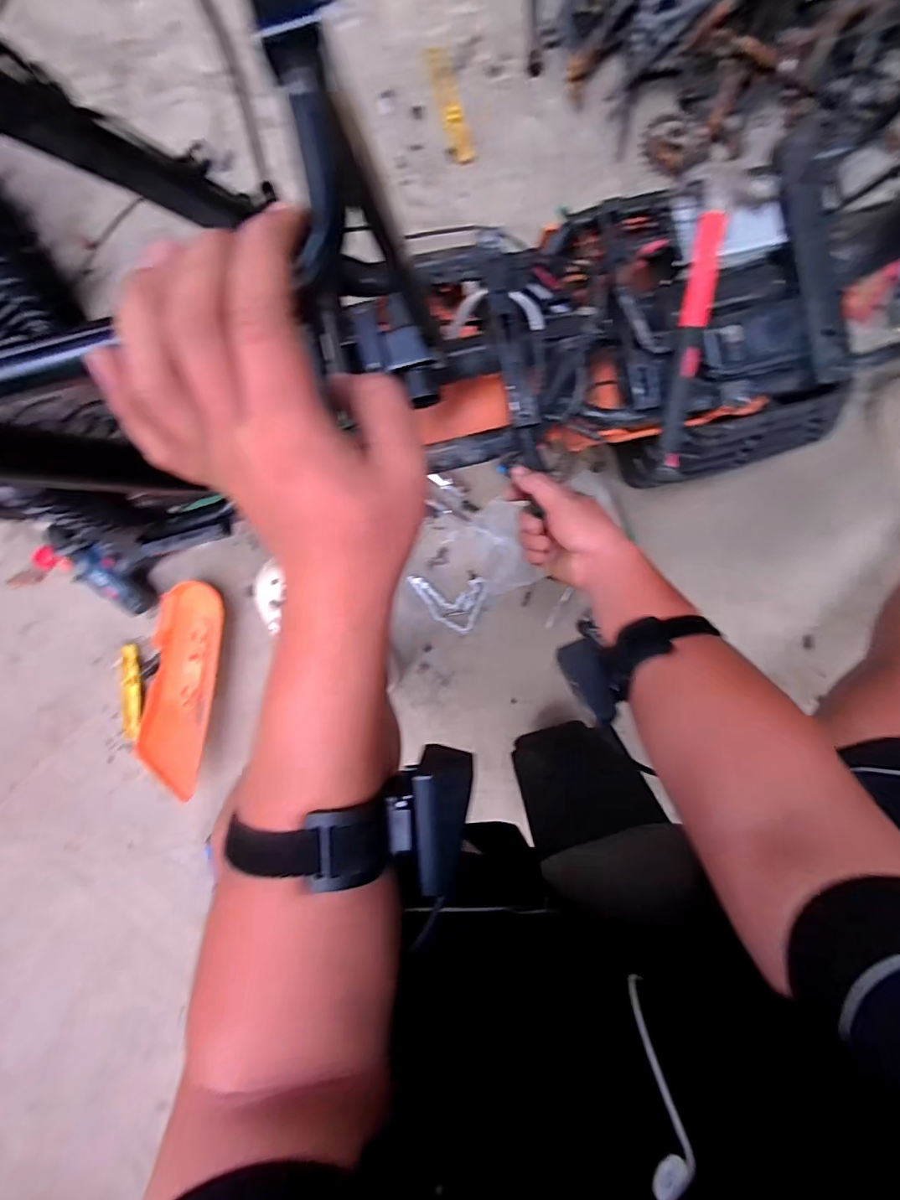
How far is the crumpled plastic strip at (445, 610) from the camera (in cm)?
79.9
